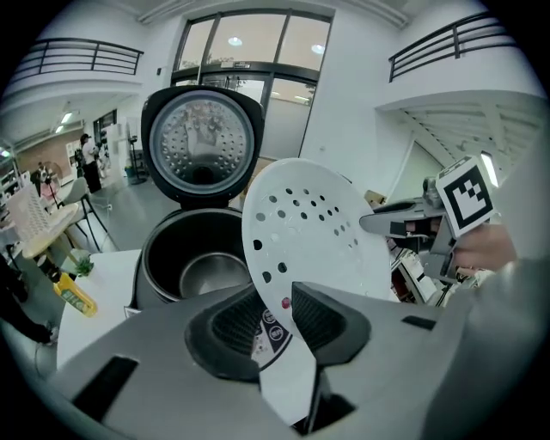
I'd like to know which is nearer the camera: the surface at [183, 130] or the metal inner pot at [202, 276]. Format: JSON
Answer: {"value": "surface at [183, 130]"}
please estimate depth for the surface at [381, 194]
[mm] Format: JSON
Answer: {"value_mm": 2558}
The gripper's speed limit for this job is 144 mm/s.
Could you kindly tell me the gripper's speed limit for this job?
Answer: The gripper's speed limit for this job is 144 mm/s.
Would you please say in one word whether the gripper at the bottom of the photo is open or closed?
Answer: Closed
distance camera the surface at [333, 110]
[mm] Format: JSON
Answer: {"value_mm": 1876}
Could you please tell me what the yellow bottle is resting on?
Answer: The yellow bottle is on the white table.
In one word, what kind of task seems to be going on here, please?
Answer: Cooking
